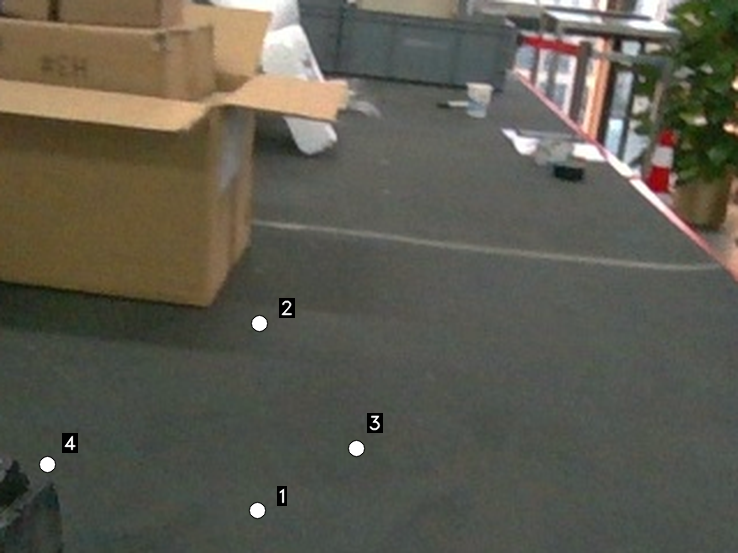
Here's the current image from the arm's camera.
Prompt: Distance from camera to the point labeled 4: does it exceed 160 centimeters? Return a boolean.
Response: False

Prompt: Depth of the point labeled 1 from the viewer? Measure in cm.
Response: ~74.6 centimeters.

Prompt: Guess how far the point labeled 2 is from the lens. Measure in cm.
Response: ~109.3 centimeters.

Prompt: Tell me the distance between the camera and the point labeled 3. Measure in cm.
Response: ~85.3 centimeters.

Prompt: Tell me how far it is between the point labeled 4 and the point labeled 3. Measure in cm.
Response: ~27.2 centimeters.

